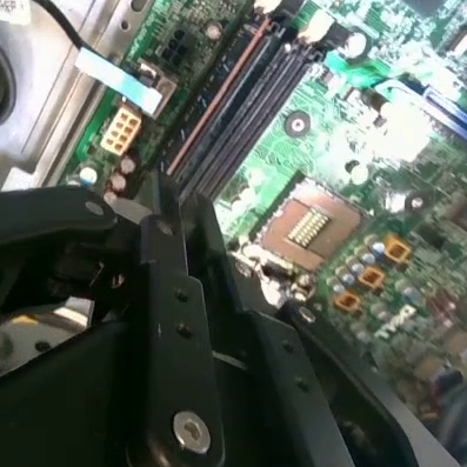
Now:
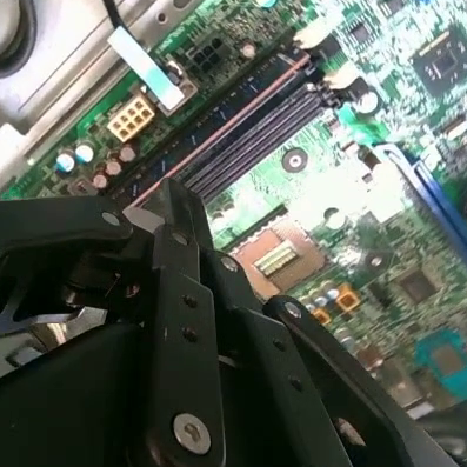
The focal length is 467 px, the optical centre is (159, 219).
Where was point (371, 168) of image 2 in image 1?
[379, 110]
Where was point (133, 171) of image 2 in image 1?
[139, 180]
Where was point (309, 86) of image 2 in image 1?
[287, 47]
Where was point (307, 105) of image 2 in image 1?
[291, 66]
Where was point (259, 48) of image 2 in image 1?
[225, 26]
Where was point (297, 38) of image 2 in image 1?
[256, 4]
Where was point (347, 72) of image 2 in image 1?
[319, 22]
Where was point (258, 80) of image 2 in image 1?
[230, 58]
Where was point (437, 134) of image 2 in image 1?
[442, 54]
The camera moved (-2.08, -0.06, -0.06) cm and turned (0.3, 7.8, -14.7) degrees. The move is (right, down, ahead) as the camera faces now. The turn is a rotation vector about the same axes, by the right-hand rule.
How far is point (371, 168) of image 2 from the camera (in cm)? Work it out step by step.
In image 1: (379, 110)
Lens distortion: small
With the camera's turn undone = (379, 110) rotated by (-0.3, -7.8, 14.7) degrees = (325, 167)
Disparity in x = 325 − 371 = -46 px
Pixels from centre = 325 − 159 = 166 px
Depth = (focal length × move right − pixels from centre × move ahead) ÷ disparity = (467 × (-2.08) − 166 × (-0.06)) ÷ (-46) = (-971.36 − (-9.96)) ÷ (-46) = -961.4 ÷ (-46) = 20.9 cm
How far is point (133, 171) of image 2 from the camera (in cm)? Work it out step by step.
In image 1: (139, 180)
Lens distortion: small
With the camera's turn undone = (139, 180) rotated by (-0.3, -7.8, 14.7) degrees = (86, 170)
Disparity in x = 86 − 133 = -47 px
Pixels from centre = 86 − 159 = -73 px
Depth = (focal length × move right − pixels from centre × move ahead) ÷ disparity = (467 × (-2.08) − (-73) × (-0.06)) ÷ (-47) = (-971.36 − 4.38) ÷ (-47) = -975.74 ÷ (-47) = 20.8 cm
